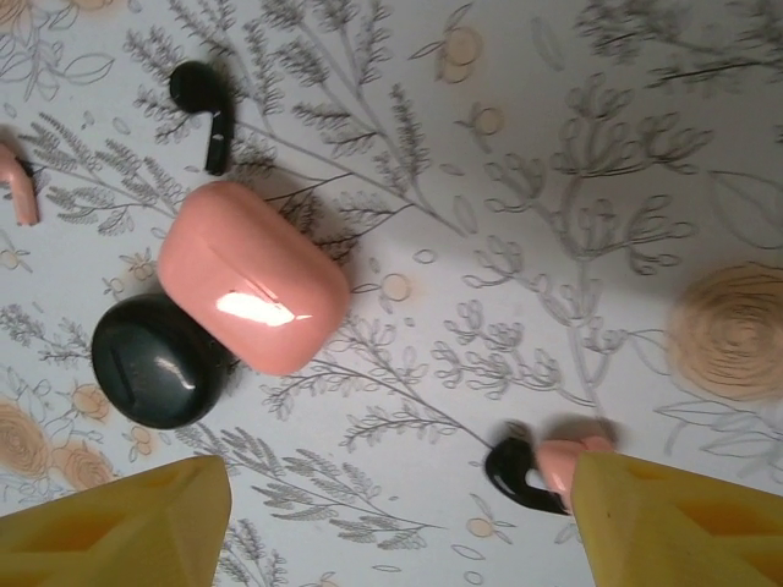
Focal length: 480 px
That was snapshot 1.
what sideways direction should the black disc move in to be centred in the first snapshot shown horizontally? right
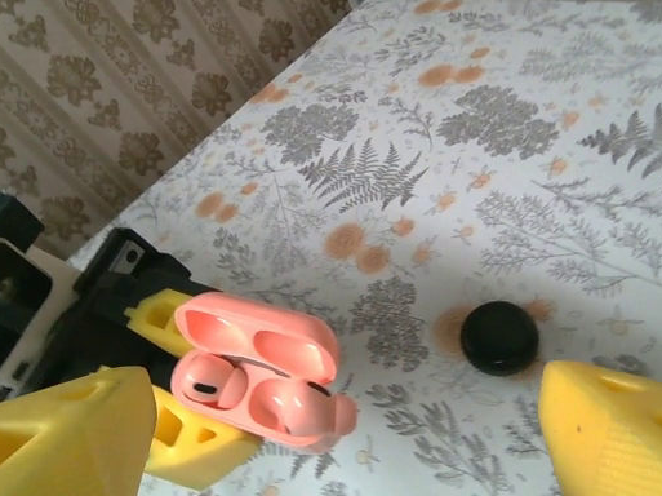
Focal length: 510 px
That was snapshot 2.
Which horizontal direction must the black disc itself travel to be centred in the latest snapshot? left
